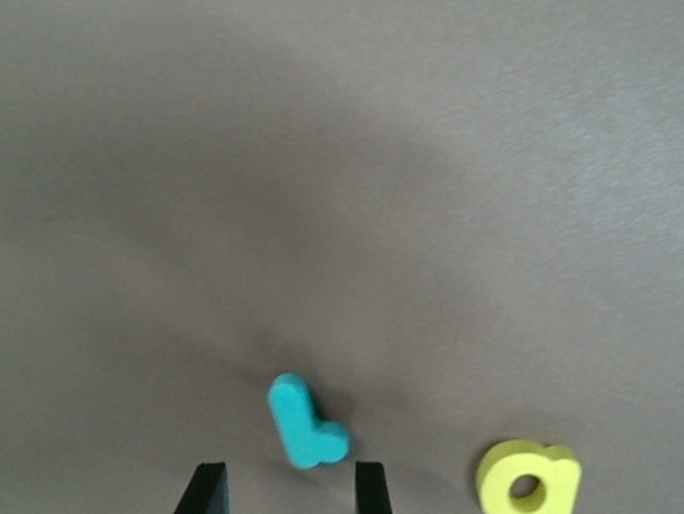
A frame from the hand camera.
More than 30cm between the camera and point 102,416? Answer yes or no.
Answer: no
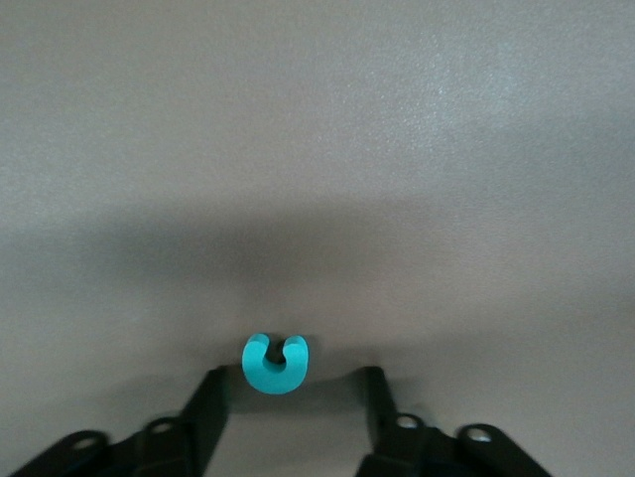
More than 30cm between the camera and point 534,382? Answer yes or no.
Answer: no
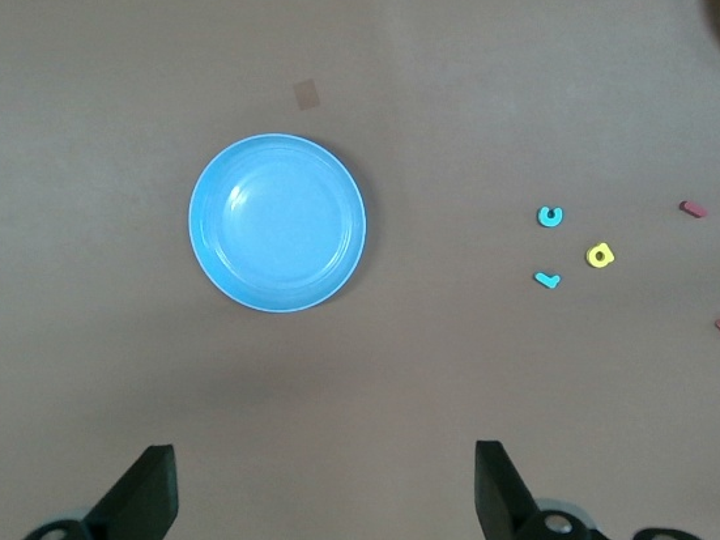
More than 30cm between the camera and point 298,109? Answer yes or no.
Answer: yes
